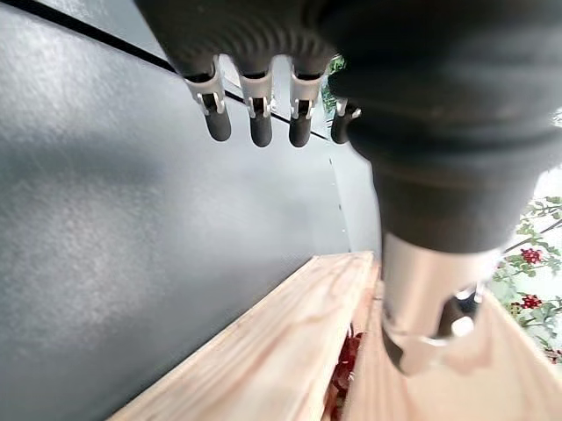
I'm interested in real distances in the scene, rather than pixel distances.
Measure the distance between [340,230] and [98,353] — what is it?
49.5 centimetres

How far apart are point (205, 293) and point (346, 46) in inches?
7.22

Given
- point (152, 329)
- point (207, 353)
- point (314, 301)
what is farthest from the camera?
point (314, 301)

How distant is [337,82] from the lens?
63mm

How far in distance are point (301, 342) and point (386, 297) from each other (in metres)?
0.12

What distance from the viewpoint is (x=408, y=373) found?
88 mm

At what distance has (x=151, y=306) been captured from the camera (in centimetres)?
16.0

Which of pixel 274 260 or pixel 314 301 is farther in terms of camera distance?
pixel 274 260

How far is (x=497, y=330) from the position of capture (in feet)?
0.46

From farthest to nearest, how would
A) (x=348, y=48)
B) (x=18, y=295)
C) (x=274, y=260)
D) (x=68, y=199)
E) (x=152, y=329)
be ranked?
1. (x=274, y=260)
2. (x=152, y=329)
3. (x=68, y=199)
4. (x=18, y=295)
5. (x=348, y=48)

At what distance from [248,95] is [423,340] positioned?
13.2cm

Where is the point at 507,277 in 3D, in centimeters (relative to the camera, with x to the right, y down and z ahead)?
(76.3, 17.8, 95.2)

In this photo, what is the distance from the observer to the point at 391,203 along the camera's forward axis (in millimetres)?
63

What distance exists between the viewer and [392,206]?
0.06 m

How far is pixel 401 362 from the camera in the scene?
0.09 metres

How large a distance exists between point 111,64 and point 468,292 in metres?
0.20

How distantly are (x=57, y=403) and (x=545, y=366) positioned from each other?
0.661ft

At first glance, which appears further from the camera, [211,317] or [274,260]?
[274,260]

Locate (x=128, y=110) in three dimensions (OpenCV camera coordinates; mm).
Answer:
(-94, -69, 165)

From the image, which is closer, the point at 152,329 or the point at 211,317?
the point at 152,329

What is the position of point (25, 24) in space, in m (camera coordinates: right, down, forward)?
(-0.116, -0.090, 0.120)

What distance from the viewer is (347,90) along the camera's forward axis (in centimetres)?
6.1

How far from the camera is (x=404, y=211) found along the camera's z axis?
6.1cm
